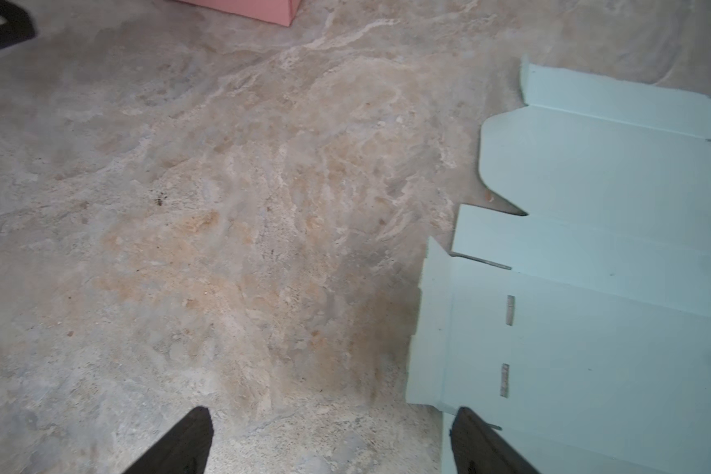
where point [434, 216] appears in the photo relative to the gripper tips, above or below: Above.
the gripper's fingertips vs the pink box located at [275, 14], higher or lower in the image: Lower.
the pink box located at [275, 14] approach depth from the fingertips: 26.6 centimetres.
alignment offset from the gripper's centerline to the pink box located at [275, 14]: 4.2 centimetres left, 16.6 centimetres up.
